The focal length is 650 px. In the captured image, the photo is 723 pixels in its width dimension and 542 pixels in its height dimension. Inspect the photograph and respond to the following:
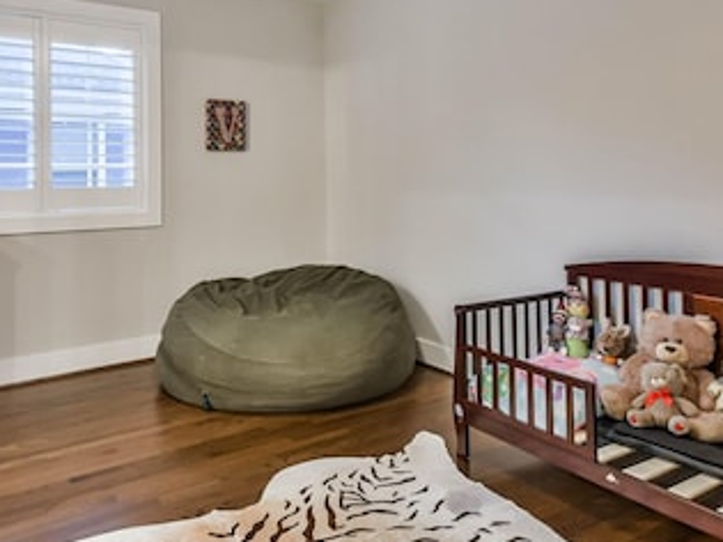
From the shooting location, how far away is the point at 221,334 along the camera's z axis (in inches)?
132

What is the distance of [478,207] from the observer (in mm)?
3658

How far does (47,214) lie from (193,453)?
1736 millimetres

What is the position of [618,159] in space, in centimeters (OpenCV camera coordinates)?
(115, -52, 296)

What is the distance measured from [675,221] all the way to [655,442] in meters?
0.95

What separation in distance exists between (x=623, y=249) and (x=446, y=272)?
1.14 m

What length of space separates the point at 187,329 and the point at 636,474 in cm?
219

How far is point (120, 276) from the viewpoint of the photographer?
3.97 metres

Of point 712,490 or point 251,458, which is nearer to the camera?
point 712,490

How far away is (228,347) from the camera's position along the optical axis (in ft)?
10.8

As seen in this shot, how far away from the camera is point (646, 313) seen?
2747 mm

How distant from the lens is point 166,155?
4.05m

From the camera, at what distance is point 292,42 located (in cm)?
450

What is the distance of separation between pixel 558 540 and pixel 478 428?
2.02 ft

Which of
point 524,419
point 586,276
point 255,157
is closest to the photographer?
point 524,419

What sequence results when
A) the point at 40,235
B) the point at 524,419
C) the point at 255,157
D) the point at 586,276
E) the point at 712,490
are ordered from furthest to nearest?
the point at 255,157, the point at 40,235, the point at 586,276, the point at 524,419, the point at 712,490

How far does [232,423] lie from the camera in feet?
10.4

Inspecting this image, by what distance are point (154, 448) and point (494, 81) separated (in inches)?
97.4

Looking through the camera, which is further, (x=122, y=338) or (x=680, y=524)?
(x=122, y=338)

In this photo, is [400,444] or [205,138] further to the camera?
[205,138]

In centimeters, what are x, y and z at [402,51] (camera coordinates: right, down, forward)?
(26, -140, 401)

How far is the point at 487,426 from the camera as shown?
2750 millimetres

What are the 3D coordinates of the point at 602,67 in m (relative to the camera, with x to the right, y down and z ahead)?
(1.10, -0.94, 2.96)
